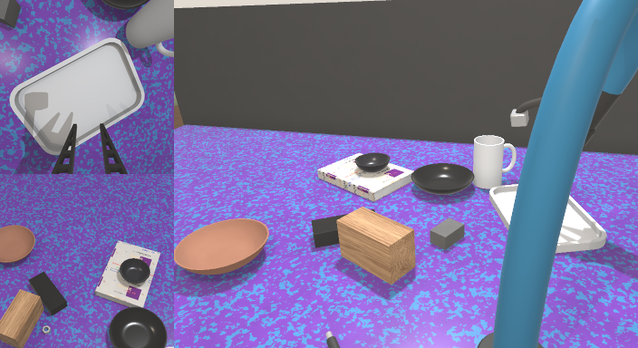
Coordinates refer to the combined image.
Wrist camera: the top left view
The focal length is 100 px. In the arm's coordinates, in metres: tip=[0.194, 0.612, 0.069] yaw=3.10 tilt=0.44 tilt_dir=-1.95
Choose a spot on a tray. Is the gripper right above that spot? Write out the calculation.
Tray: at (79, 95)
Going straight down, the gripper lands at: (79, 97)
Error right in the image ≈ -0.001 m
Error up in the image ≈ 0.005 m
Image right, in the arm's axes = (cos(yaw), sin(yaw)) = (cos(3.10), sin(3.10)) = (-0.999, 0.042)
Image up, in the arm's axes = (-sin(yaw), cos(yaw)) = (-0.042, -0.999)
Move = error right * image right + error up * image up = -0.001 * (-0.999, 0.042) + 0.005 * (-0.042, -0.999) = (0.001, -0.005) m
Target = tip + move = (0.194, 0.612) + (0.001, -0.005) = (0.195, 0.607) m
Length of the move = sqrt(0.001^2 + (-0.005)^2) = 0.005 m
Lined up (within 0.02 m)? 0.005 < 0.02, so yes
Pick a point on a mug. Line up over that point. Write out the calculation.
Mug: at (152, 26)
Going straight down, the gripper lands at: (79, 97)
Error right in the image ≈ 0.104 m
Error up in the image ≈ 0.117 m
Image right, in the arm's axes = (cos(yaw), sin(yaw)) = (cos(3.10), sin(3.10)) = (-0.999, 0.042)
Image up, in the arm's axes = (-sin(yaw), cos(yaw)) = (-0.042, -0.999)
Move = error right * image right + error up * image up = 0.104 * (-0.999, 0.042) + 0.117 * (-0.042, -0.999) = (-0.109, -0.113) m
Target = tip + move = (0.194, 0.612) + (-0.109, -0.113) = (0.085, 0.499) m
Length of the move = sqrt((-0.109)^2 + (-0.113)^2) = 0.157 m
Lined up before the move (within 0.02 m)? 0.157 >= 0.02, so no
